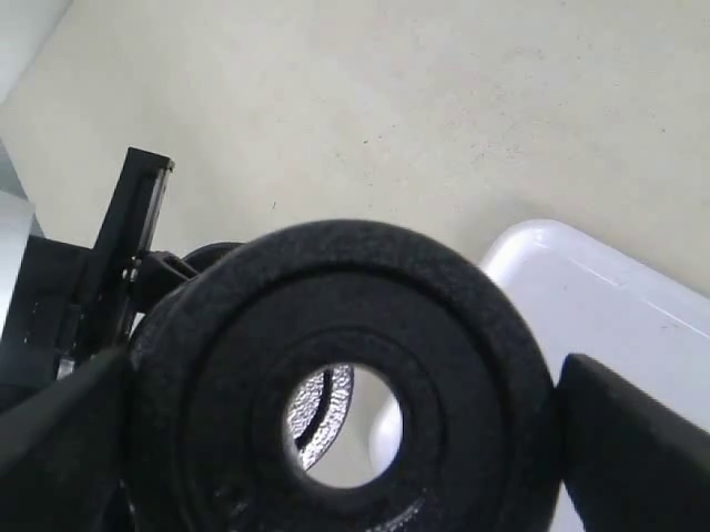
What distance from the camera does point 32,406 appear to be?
3.58 inches

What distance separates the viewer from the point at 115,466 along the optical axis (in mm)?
106

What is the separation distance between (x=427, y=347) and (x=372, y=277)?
0.016 meters

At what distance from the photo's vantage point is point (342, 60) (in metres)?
0.478

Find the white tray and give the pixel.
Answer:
(621, 310)

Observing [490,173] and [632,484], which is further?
[490,173]

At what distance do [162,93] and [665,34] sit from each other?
0.493 meters

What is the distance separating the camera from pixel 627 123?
333 millimetres

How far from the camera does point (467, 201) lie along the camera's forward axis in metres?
0.376

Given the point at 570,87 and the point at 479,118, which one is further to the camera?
the point at 479,118

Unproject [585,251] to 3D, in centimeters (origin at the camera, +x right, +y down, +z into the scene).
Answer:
(13.5, 0.4, 32.0)

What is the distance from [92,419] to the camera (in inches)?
3.82

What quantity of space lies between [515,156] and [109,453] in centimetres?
31.9

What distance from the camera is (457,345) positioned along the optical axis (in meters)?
0.097

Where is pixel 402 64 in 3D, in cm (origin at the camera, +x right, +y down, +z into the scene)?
(3.9, -14.4, 44.0)

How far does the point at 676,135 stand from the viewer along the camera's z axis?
1.037 feet
